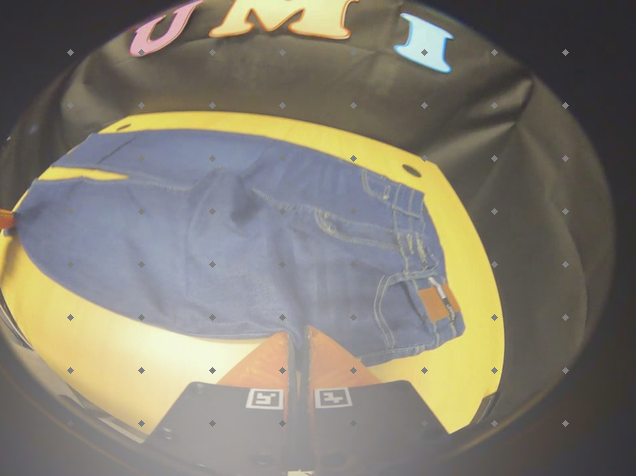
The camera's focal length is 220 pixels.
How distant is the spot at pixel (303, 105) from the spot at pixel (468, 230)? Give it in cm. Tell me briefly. Roughly 52.9 cm.
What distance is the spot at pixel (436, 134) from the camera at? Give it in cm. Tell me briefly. 51.9 cm.
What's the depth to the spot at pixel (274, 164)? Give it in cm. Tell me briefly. 30.0 cm from the camera.
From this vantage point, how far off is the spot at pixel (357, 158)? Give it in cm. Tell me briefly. Looks like 41.2 cm.
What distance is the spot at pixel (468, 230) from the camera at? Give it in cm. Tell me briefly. Around 36.4 cm.
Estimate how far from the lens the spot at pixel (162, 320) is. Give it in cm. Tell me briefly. It's 13.5 cm away.
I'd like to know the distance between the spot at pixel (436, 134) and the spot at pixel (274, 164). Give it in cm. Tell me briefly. The distance is about 55.9 cm.
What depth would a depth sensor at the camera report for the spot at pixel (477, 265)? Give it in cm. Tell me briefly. The camera is 30.0 cm from the spot at pixel (477, 265).
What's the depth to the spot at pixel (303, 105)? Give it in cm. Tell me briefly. 46.9 cm, roughly.
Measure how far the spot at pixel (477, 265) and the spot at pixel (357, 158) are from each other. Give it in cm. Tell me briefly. 33.5 cm or so.
